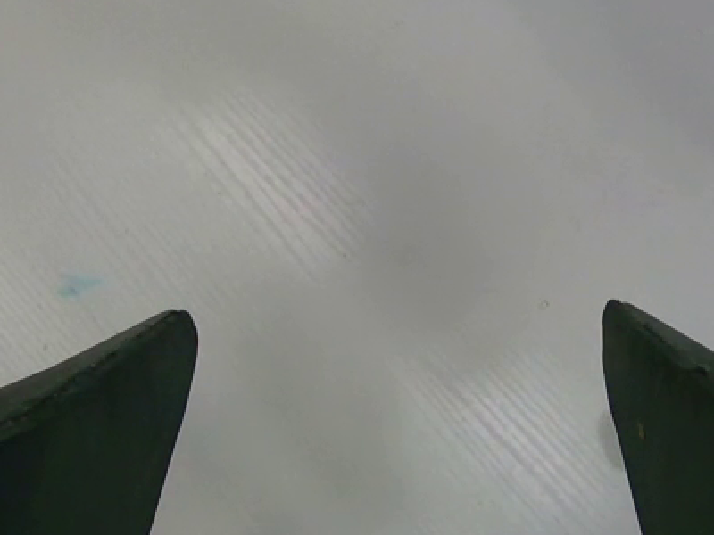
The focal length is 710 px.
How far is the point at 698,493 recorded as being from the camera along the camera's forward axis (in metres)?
0.10

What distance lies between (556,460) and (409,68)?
20.9cm

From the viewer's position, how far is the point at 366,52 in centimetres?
36.5

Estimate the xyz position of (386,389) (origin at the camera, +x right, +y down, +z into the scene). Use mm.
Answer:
(14, 57, 333)

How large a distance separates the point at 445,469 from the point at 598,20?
0.822ft

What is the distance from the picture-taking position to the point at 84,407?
10.6cm

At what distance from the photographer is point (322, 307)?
340mm

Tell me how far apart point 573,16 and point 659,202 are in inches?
4.42

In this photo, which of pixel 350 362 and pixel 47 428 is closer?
pixel 47 428

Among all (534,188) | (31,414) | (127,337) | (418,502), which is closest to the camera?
(31,414)

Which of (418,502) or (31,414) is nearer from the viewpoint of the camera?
(31,414)

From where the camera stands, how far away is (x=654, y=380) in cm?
11.3

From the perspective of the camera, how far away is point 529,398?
333 millimetres

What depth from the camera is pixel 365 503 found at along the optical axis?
32.4cm

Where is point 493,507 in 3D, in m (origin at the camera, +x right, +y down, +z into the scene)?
(0.063, 0.110, 0.324)

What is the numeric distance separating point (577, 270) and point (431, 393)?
9.5 centimetres

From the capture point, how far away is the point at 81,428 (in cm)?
10.5

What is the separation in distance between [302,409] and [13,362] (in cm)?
13.1

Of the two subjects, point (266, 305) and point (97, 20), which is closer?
point (266, 305)

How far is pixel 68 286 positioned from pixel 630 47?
31.2 centimetres

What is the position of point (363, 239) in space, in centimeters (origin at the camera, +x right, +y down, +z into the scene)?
(0.4, -1.4, 34.6)

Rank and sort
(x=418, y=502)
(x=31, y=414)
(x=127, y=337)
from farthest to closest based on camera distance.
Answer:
(x=418, y=502)
(x=127, y=337)
(x=31, y=414)

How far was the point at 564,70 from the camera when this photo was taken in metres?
0.36
